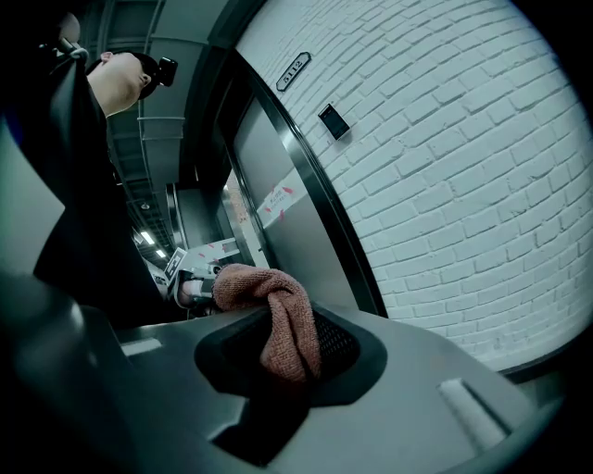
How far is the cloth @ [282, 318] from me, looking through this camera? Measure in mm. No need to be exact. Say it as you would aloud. ninety-two millimetres
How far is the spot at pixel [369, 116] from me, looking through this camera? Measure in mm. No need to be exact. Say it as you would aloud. three hundred sixty-seven millimetres
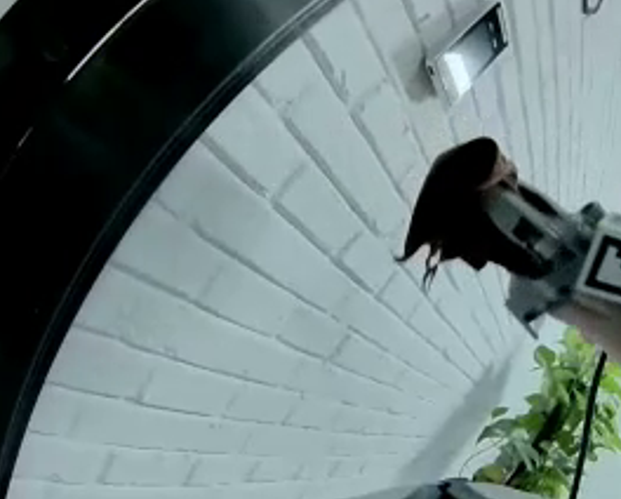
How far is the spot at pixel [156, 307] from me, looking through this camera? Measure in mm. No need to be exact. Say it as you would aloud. three hundred fifty-four millimetres
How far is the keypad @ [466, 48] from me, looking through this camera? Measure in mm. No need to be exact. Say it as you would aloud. four hundred six millimetres
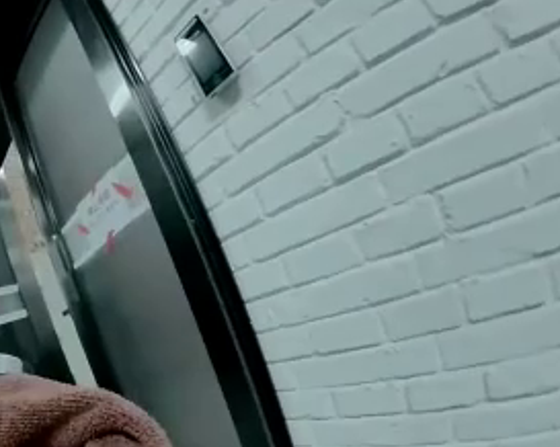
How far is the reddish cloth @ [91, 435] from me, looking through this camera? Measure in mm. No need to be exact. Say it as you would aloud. sixty-nine millimetres
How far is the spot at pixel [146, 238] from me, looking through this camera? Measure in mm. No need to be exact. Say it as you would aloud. nine hundred sixteen millimetres
